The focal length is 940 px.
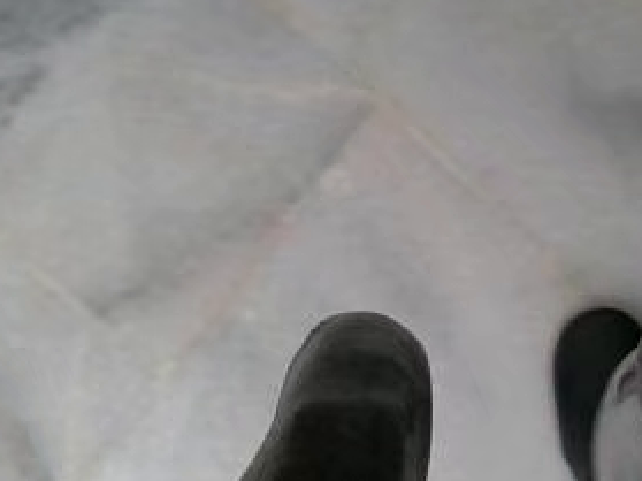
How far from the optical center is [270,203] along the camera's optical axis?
0.657 meters

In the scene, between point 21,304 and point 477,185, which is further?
point 21,304

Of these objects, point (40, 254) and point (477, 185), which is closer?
point (477, 185)

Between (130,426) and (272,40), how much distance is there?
0.936 ft

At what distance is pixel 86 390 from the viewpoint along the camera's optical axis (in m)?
0.688

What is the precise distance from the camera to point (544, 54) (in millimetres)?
614

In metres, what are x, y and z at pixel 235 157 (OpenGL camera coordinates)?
(-0.057, 0.056, -0.665)

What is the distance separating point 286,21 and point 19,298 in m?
0.272

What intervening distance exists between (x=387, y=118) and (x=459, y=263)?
0.109 metres

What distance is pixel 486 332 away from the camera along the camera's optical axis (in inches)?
24.23

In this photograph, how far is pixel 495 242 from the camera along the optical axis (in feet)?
2.023

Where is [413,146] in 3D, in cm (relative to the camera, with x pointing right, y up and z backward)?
(6.2, 6.3, -63.3)

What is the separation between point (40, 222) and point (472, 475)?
0.352m

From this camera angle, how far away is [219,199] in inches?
26.27

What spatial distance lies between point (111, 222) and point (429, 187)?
8.85 inches

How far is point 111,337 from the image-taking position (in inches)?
26.94

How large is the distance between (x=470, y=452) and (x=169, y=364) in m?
0.218

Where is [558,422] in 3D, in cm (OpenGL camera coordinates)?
(15.6, -12.0, -60.1)

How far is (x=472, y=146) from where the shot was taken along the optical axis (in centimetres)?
62.3

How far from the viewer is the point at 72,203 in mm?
697

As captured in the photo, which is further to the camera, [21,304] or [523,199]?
[21,304]
